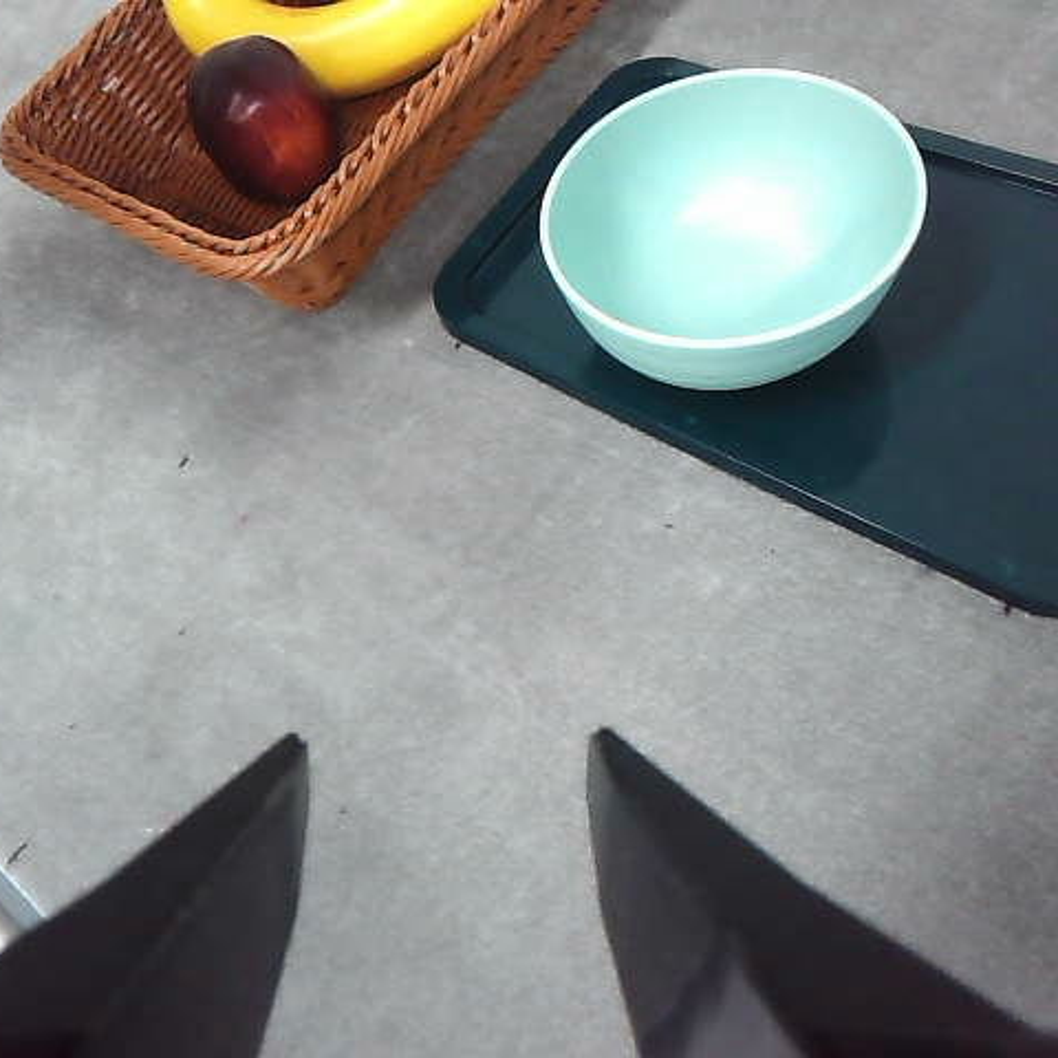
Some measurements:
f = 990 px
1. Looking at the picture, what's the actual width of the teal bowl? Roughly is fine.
around 118 millimetres
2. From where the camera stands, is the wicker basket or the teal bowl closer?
the teal bowl
